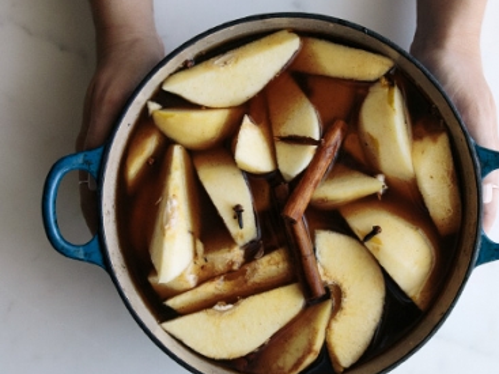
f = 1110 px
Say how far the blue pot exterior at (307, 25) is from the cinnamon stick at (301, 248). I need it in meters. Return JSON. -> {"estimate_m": 0.136}
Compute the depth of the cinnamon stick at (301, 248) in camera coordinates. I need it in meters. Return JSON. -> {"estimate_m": 0.677}
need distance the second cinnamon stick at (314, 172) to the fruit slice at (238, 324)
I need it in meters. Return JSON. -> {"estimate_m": 0.105}
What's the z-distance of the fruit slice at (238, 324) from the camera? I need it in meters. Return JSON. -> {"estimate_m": 0.683}
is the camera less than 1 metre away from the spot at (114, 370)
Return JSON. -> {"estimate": true}
